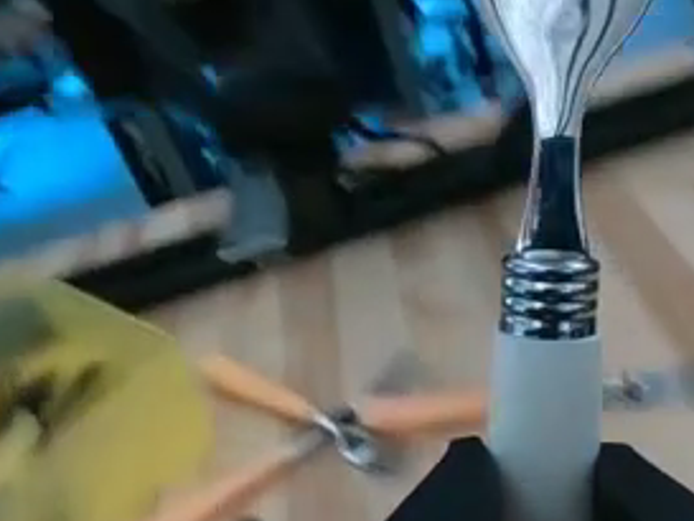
(1) By how much does the camera's distance to the spot at pixel (224, 212) exceed its distance to the spot at pixel (308, 311)? Use a full sentence.
Solution: How much farther the spot at pixel (224, 212) is than the spot at pixel (308, 311) from the camera: 0.164 m.
(2) By how much does the camera's distance to the spot at pixel (629, 179) exceed its distance to the white-handled fork at (542, 385)? Use a full sentence.
Solution: How much farther the spot at pixel (629, 179) is than the white-handled fork at (542, 385) from the camera: 0.489 m.
(3) By how much does the camera's distance to the spot at pixel (130, 166) exceed its distance to the spot at pixel (601, 163)? Use a full sentence.
Solution: How much farther the spot at pixel (130, 166) is than the spot at pixel (601, 163) from the camera: 2.030 m.
(4) Using depth, how far is the spot at pixel (624, 174) from the white-handled fork at (542, 385)? Use a full sentence.
Solution: From the spot at pixel (624, 174) to the white-handled fork at (542, 385) it is 0.537 m.
(5) Distance of the spot at pixel (308, 311) relative to the spot at pixel (629, 179)? Use a full sentence.
Solution: The 3D distance between the spot at pixel (629, 179) and the spot at pixel (308, 311) comes to 0.249 m.
(6) Give me the depth of the spot at pixel (624, 174). Use a full sentence.
Solution: The picture puts the spot at pixel (624, 174) at a depth of 0.594 m.
(7) How far into the scene is the spot at pixel (308, 151), counting from the camera? Use a full sentence.
Solution: The spot at pixel (308, 151) appears at a camera distance of 0.627 m.
(8) What is the true 3D distance from the spot at pixel (308, 151) to the spot at pixel (224, 212)? Use a full sentence.
Solution: The distance from the spot at pixel (308, 151) to the spot at pixel (224, 212) is 0.143 m.
